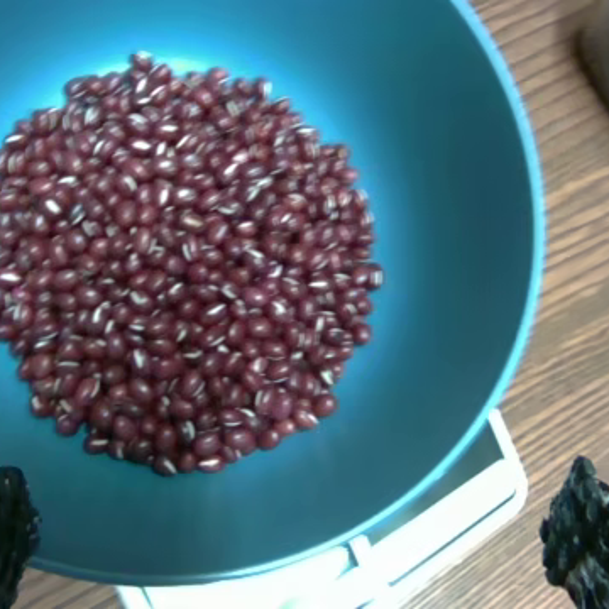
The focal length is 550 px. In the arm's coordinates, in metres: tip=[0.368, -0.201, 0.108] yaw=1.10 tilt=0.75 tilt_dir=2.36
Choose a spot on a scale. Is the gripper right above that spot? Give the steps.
Scale: pixel (373, 572)
Where the gripper would land: (243, 482)
Error right in the image ≈ 0.058 m
Error up in the image ≈ -0.034 m
Image right, in the arm's axes = (cos(yaw), sin(yaw)) = (cos(1.10), sin(1.10)) = (0.454, 0.891)
Image up, in the arm's axes = (-sin(yaw), cos(yaw)) = (-0.891, 0.454)
Move = error right · image right + error up · image up = 0.058 · (0.454, 0.891) + (-0.034) · (-0.891, 0.454) = (0.057, 0.036) m
Target = tip + move = (0.368, -0.201) + (0.057, 0.036) = (0.425, -0.165) m
Distance to move = √(0.057² + 0.036²) = 0.067 m
Lined up (within 0.02 m)? 0.067 ≥ 0.02, so no
